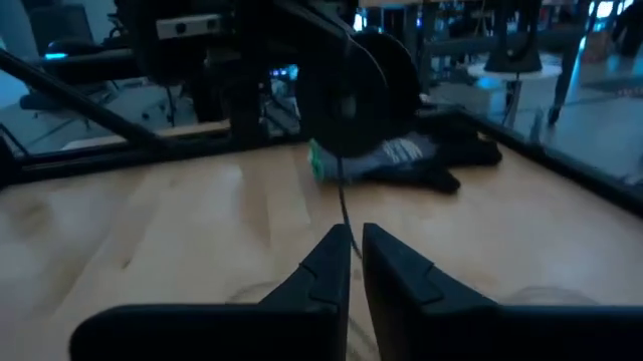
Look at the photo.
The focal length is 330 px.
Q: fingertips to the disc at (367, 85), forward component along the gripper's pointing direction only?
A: 4.0 inches.
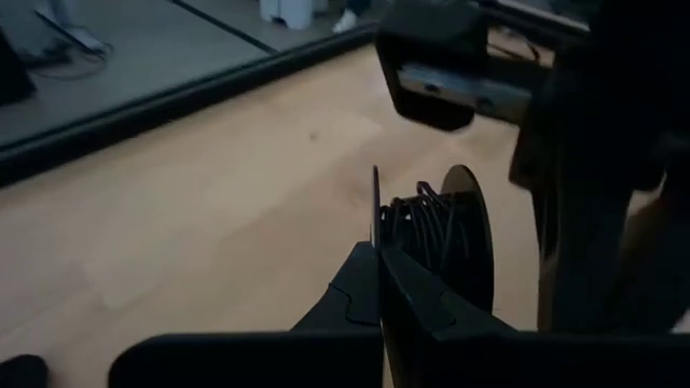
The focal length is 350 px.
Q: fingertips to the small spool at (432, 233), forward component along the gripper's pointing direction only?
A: 0.7 inches.
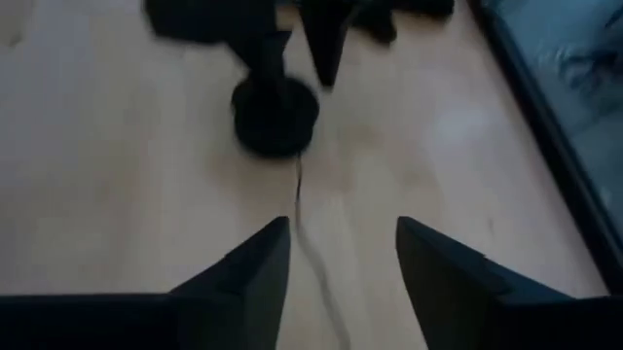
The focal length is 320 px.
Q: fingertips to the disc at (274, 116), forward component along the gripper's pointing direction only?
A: 6.6 inches.
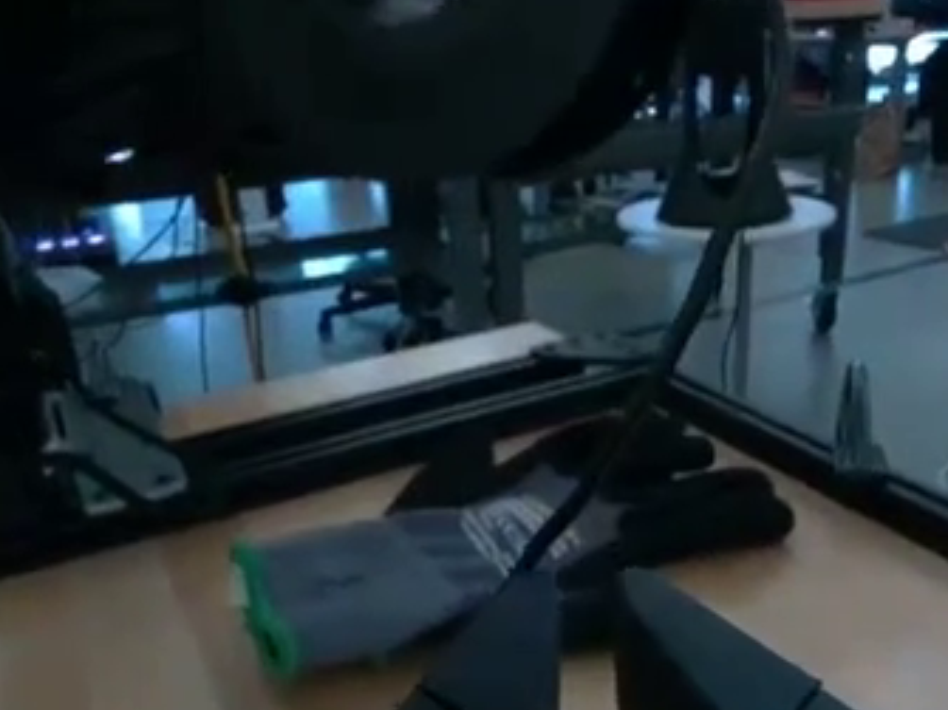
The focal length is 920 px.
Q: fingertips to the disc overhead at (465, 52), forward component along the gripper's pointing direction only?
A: 1.7 inches.
